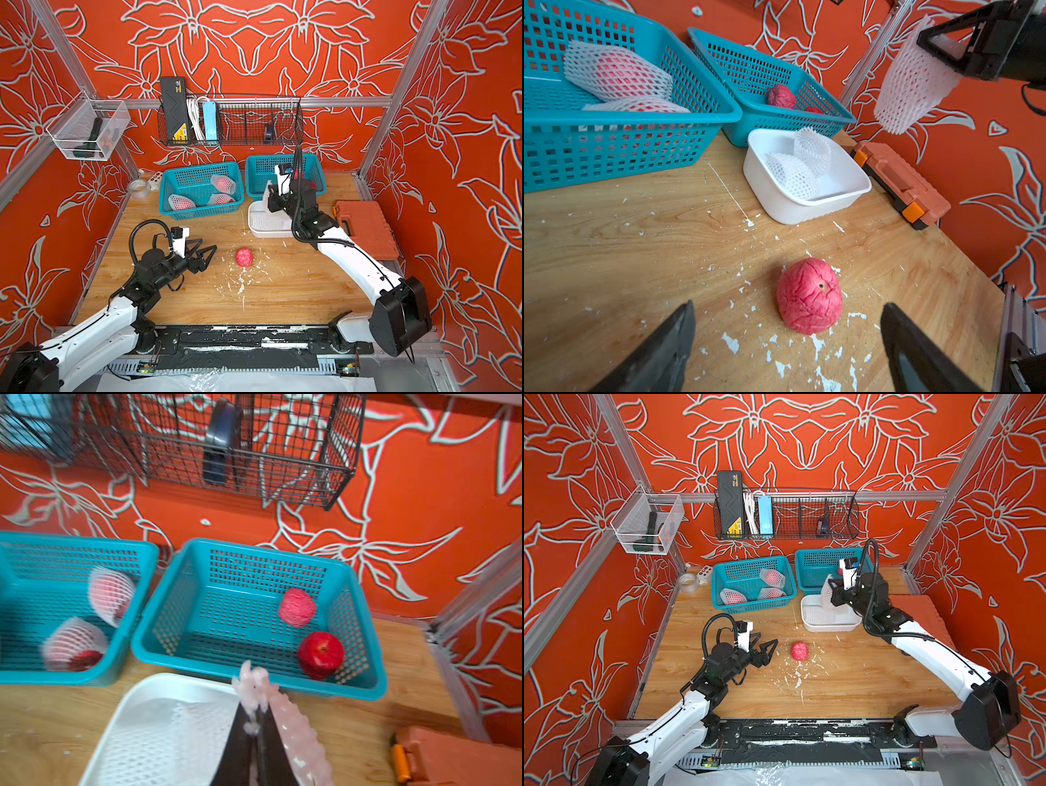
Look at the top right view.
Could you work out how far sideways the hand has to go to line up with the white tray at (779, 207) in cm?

1.4 cm left

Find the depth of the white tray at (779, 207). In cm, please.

31.3 cm

